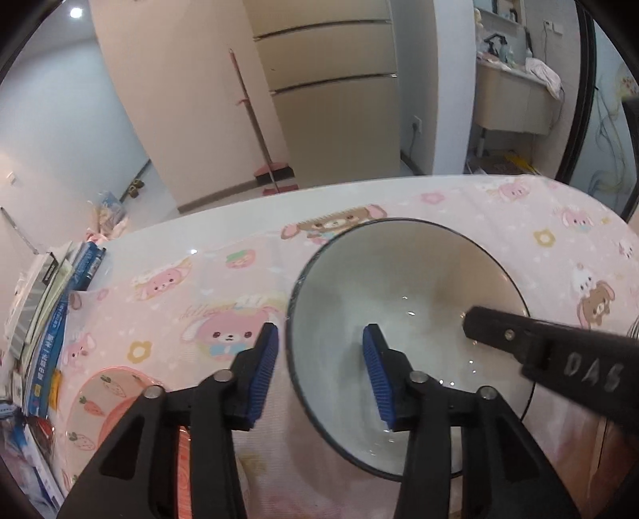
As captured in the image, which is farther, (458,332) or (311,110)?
(311,110)

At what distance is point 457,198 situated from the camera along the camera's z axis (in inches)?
8.61

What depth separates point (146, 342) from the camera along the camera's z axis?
17.4 cm

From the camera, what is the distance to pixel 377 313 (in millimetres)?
131

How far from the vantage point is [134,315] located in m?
0.19

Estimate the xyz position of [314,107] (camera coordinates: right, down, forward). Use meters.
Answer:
(-0.016, -0.624, 0.817)

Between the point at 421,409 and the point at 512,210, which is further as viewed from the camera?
the point at 512,210

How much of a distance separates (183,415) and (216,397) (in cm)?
1.7

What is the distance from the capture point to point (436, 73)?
0.78 metres

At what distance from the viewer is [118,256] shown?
266mm

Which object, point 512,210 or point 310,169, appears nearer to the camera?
point 512,210

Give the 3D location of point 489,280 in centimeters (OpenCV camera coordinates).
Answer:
(8.7, 0.7, 10.3)

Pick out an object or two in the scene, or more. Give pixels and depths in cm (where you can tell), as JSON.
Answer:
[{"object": "white bowl", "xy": [407, 315], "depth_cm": 13.1}, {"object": "pink plate", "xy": [108, 403]}, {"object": "beige fridge", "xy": [332, 92], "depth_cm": 77.4}, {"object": "pink cartoon-print cloth", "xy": [180, 304], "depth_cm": 19.4}, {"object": "tabletop", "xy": [224, 224], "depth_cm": 25.2}, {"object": "broom", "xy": [257, 131], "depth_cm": 107.7}]

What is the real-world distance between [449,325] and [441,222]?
0.12 m

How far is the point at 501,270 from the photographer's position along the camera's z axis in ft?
0.32

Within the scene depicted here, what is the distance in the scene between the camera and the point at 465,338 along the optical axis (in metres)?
0.11

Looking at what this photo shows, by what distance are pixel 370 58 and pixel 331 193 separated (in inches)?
33.33

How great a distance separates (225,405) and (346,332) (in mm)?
73
